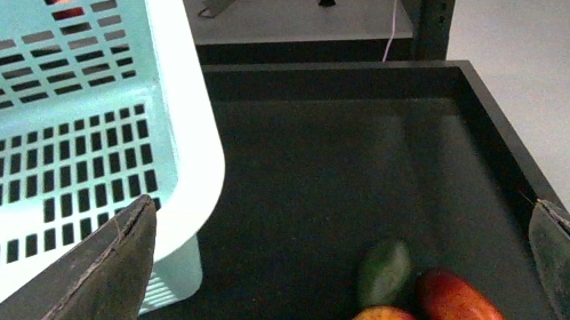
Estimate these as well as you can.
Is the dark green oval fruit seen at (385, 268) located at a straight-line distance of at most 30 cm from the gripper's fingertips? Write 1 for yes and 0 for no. 0
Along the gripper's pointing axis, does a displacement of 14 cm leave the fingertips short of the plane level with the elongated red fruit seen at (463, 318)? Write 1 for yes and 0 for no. 1
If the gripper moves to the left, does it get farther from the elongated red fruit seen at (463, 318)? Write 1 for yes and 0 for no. 1
